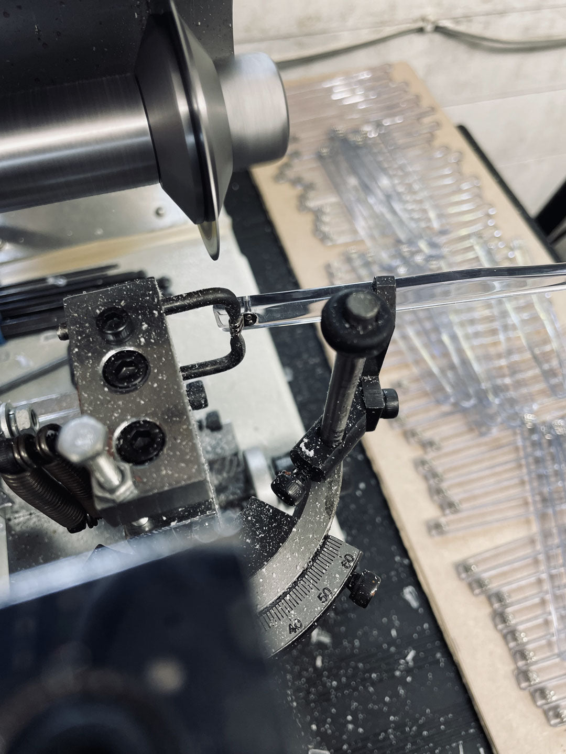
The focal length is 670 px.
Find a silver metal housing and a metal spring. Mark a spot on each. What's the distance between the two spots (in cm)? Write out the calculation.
Silver metal housing: pixel (140, 402), depth: about 14.0 cm
Metal spring: pixel (65, 469), depth: about 14.0 cm
Gap in the image plane: about 2.1 cm
Depth gap = 14.0 - 14.0 = 0.0 cm
Total distance = sqrt(gap in the image plane^2 + depth gap^2) = sqrt(2.1^2 + 0.0^2) = 2.1 cm
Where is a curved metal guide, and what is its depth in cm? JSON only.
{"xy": [296, 562], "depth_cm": 16.8}
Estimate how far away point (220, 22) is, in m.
0.166
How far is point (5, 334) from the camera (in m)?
0.227
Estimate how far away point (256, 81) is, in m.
0.165
